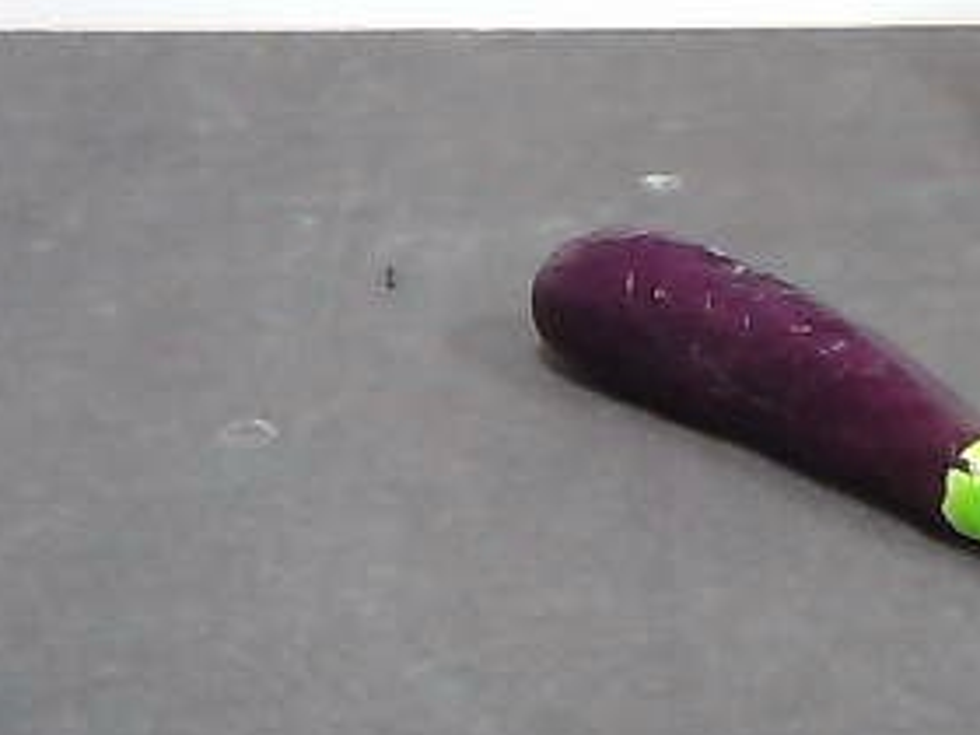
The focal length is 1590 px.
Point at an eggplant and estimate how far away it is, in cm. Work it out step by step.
Location: (698, 337)
Edges: (782, 459), (842, 317)
Span in pixels = √((842 − 782)² + (459 − 317)²) = 154 px
Real span ≈ 3.9 cm
Distance from the camera = focal length × real span / span in pixels = 1590 × 3.9 / 154 = 40.3 cm
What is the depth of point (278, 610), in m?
0.357
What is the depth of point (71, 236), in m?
0.530
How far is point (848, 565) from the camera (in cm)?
37.4
